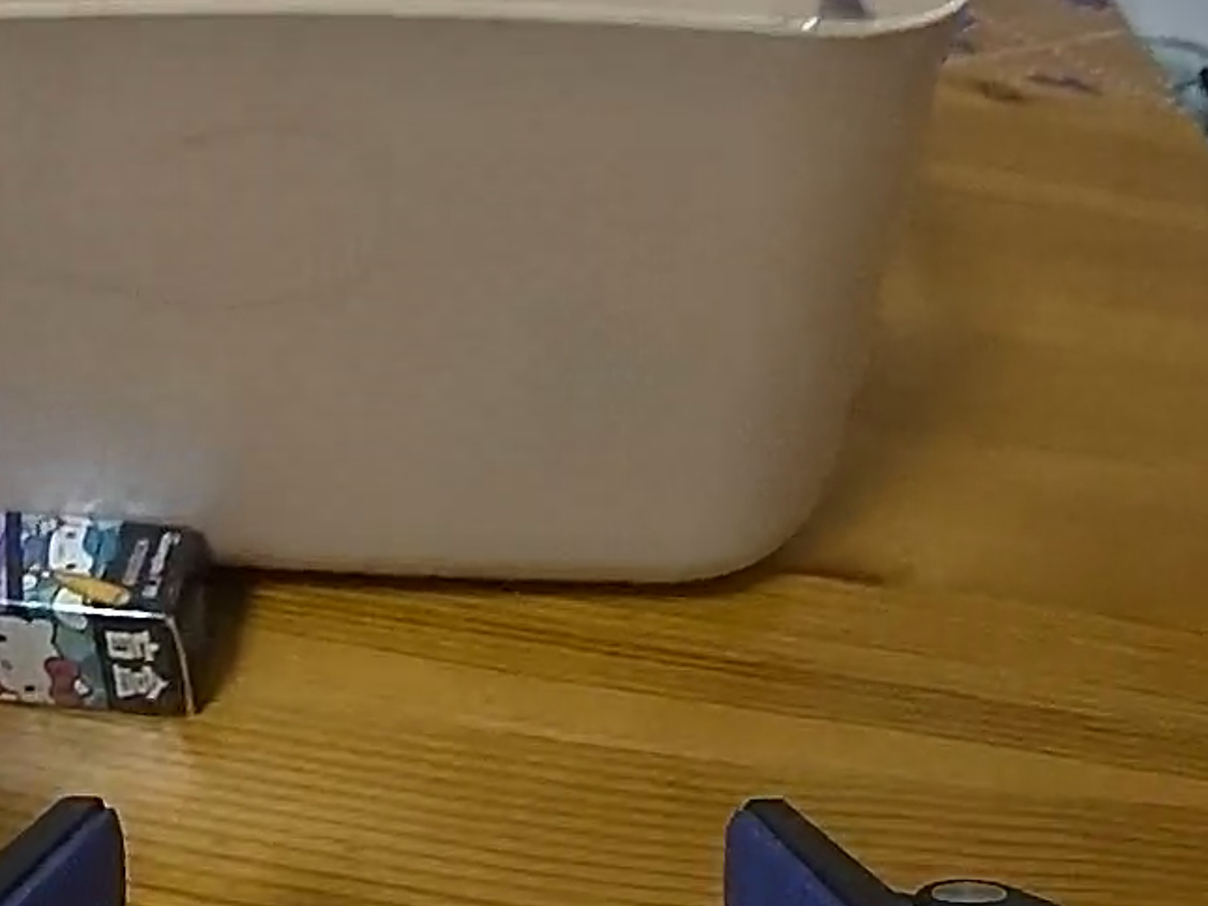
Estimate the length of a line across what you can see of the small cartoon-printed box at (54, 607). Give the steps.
Actual size ≈ 3.4 cm
Endpoints: (47, 703), (61, 513)
Size in the image = √((61 − 47)² + (703 − 513)²) = 191 px
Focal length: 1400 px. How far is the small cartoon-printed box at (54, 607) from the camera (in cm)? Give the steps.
Depth = focal length × actual size / size in the image = 1400 × 3.4 / 191 = 24.9 cm
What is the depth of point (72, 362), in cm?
22.1
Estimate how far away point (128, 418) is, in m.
0.229
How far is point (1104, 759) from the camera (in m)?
0.235
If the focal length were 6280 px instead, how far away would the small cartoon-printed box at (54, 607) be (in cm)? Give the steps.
Depth = focal length × actual size / size in the image = 6280 × 3.4 / 191 = 111.8 cm
